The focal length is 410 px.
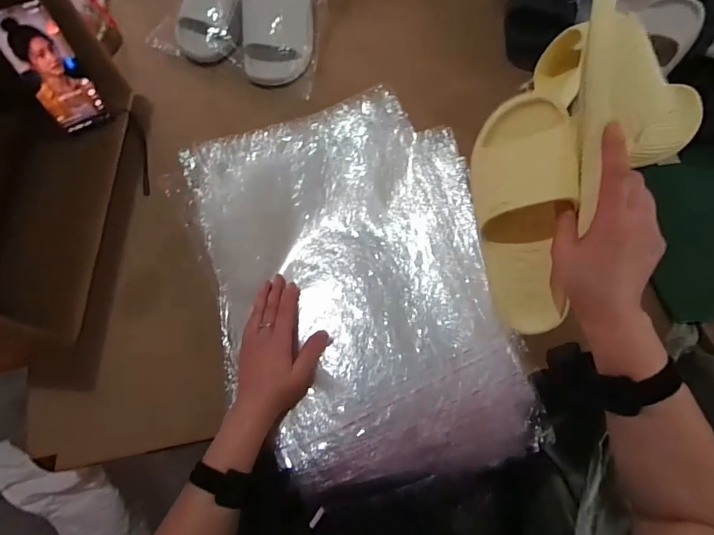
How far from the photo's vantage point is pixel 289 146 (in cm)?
57.8

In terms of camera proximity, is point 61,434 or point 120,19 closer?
point 61,434

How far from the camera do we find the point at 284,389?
0.472 metres

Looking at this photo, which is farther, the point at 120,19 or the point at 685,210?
the point at 120,19

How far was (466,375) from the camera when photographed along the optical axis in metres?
0.492

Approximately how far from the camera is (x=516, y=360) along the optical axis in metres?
0.500

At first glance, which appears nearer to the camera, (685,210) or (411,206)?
(411,206)

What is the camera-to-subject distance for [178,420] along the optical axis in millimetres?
514

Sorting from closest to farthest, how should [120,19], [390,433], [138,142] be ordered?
1. [390,433]
2. [138,142]
3. [120,19]

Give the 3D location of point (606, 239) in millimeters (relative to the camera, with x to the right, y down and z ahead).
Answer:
(217, -23, 361)

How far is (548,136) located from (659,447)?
302mm

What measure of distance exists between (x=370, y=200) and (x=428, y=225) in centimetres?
8.9

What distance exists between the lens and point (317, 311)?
52.3cm

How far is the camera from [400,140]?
57.7 cm

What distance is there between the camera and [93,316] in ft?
1.726

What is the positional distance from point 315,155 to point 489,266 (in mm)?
282

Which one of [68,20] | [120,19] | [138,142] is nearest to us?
[68,20]

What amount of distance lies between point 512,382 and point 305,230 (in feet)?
1.082

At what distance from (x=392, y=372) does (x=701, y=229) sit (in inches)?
22.10

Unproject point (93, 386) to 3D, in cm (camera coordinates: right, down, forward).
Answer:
(-33.6, 15.3, 50.3)

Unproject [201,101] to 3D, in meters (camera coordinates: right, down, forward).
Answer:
(-0.258, -0.274, 0.681)

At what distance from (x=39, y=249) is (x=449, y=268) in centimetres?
59.0

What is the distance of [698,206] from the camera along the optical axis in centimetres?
66.8
